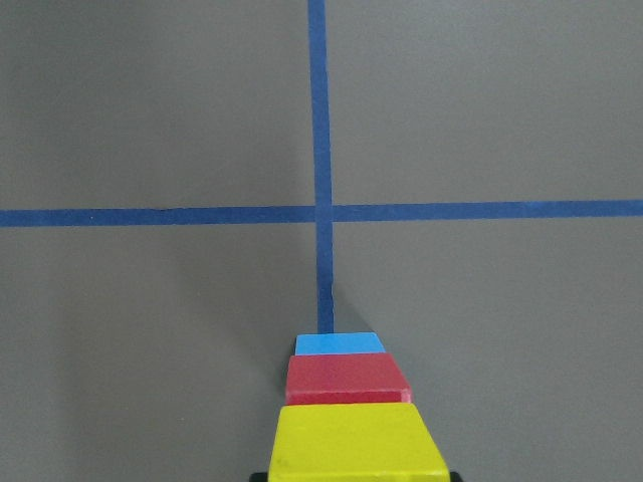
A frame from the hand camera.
Tell me how far it is between the point at <127, 54> and the point at <543, 269>. Answer in cm.
Answer: 27.7
The point at <394, 333> and the point at <90, 28>: distance? Answer in cm.
Answer: 25.2
how far away is the point at <289, 259> from the point at <207, 76>
Answer in cm.
Answer: 11.7
depth from camera for the point at <289, 259>
Answer in cm.
Answer: 27.9
Give the depth of the point at <207, 76> relative to the camera. Answer in cm.
Answer: 27.0
Work out how far the point at <543, 269> is from the camera's viewpoint. Answer in cm.
Answer: 28.3
